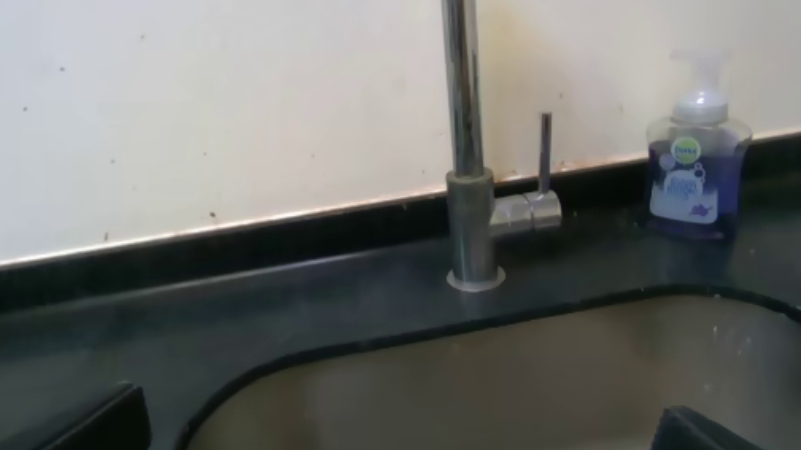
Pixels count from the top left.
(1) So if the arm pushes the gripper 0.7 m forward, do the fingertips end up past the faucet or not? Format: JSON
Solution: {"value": true}
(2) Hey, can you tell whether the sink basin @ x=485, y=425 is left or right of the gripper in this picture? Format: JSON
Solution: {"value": "right"}
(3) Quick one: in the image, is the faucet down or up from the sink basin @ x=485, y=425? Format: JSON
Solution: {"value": "up"}
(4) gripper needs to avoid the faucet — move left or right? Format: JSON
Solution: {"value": "left"}
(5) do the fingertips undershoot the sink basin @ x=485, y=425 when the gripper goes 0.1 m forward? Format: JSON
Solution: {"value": true}
